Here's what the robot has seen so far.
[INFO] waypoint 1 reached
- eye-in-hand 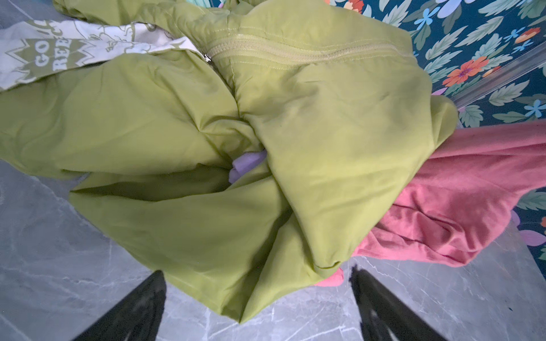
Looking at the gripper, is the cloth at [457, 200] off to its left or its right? right
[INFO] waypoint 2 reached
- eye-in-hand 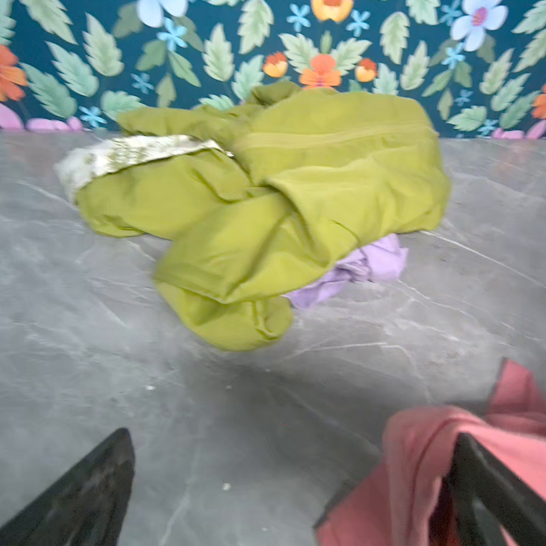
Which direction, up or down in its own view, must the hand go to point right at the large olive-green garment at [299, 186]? up
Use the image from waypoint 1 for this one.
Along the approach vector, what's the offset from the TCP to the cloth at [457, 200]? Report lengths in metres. 0.089 m
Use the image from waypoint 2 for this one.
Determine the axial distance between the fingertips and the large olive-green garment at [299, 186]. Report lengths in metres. 0.226 m
